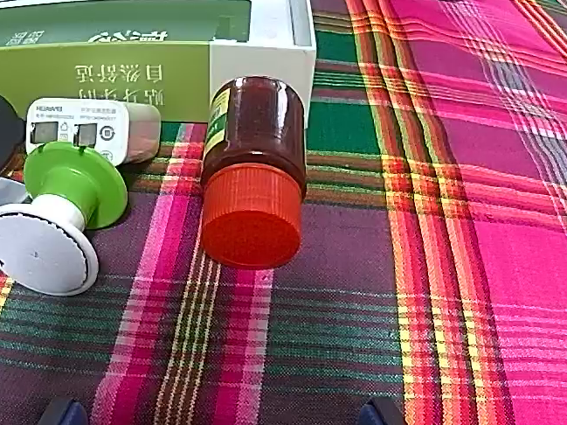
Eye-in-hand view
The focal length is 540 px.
Vertical direction in the photo, the red lid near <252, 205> to the green box near <223, 8>: up.
Relative to the green box near <223, 8>, the red lid in camera depth is closer.
